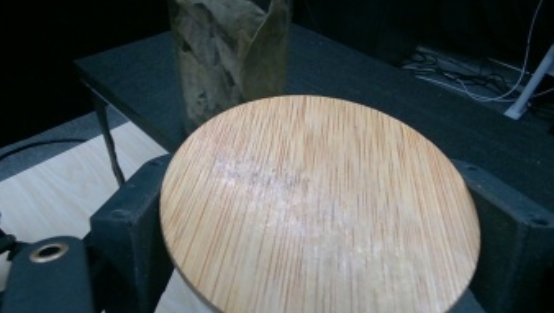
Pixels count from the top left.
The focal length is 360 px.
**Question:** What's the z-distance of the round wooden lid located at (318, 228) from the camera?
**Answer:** I'd say 70 millimetres.

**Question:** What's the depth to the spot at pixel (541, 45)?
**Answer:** I'd estimate 1726 millimetres.

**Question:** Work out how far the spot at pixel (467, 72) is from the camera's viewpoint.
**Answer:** About 2082 millimetres.

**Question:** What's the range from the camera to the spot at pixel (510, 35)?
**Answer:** 1838 millimetres or so.

